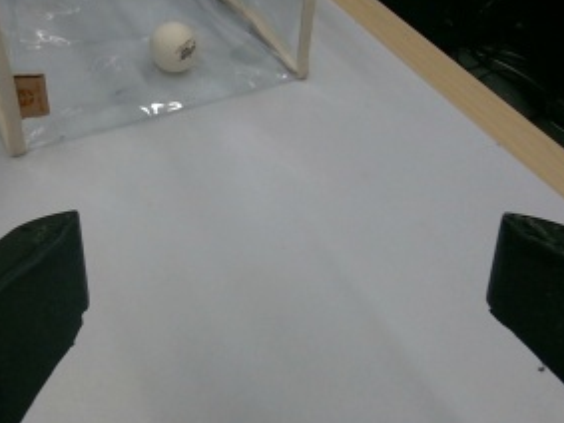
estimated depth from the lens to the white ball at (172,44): 36.0 centimeters
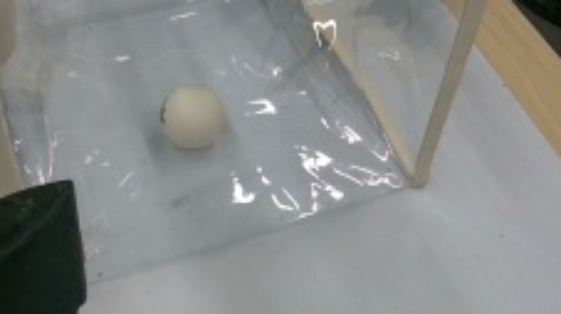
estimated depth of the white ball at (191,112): 35.1 centimeters
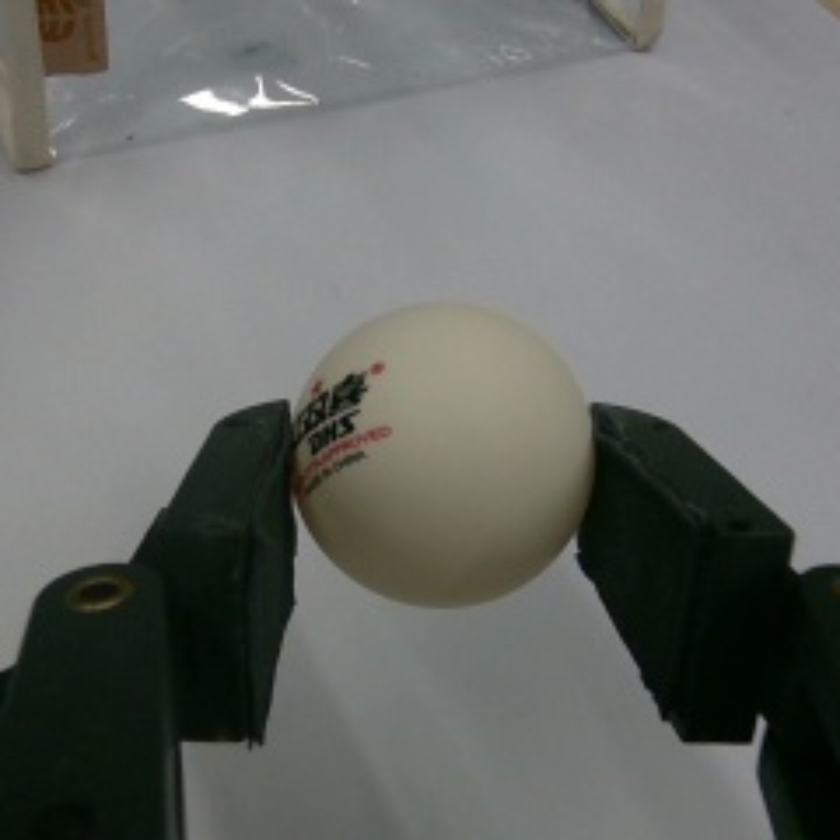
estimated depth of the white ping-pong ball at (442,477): 7.1 centimeters
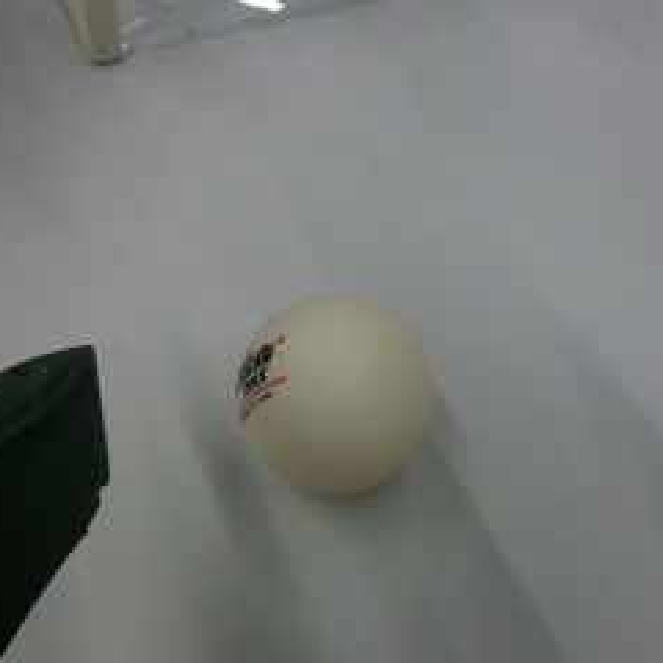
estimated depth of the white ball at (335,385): 10.4 centimeters
